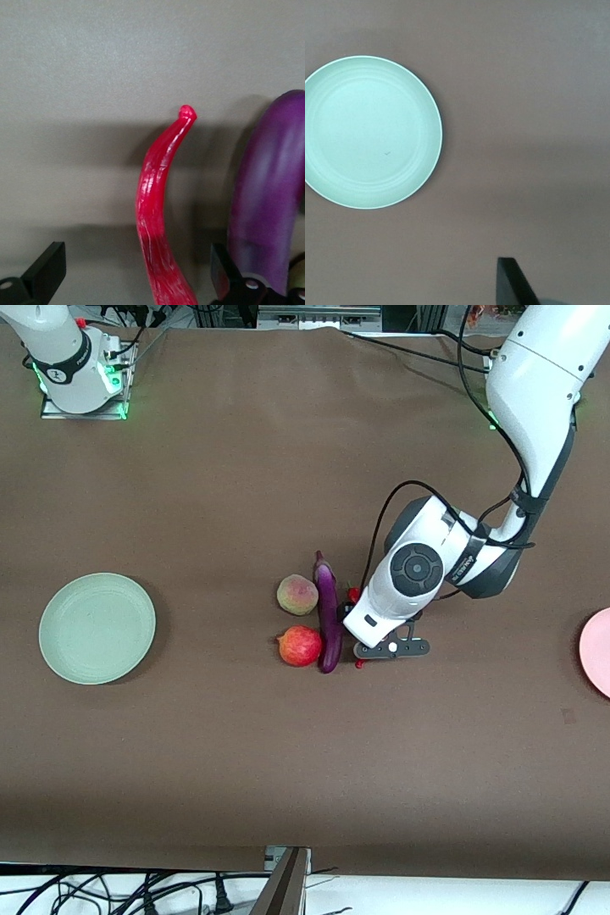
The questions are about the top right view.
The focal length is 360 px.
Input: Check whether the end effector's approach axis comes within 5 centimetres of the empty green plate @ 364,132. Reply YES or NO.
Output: NO
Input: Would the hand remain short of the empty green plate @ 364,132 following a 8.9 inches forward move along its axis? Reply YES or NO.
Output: YES
